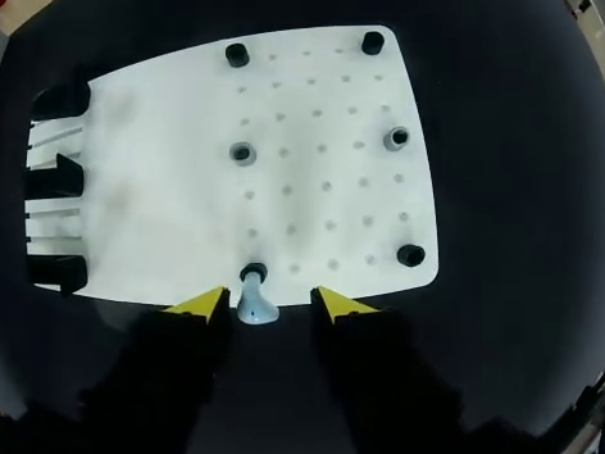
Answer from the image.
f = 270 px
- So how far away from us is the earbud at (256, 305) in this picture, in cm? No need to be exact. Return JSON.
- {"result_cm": 11}
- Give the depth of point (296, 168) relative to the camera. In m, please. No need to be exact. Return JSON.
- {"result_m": 0.14}
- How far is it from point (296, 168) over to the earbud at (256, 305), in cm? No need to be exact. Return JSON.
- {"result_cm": 7}
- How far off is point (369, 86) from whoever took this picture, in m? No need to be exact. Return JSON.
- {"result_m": 0.13}
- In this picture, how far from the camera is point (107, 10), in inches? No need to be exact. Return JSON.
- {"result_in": 5}
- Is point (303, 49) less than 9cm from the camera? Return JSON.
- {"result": false}
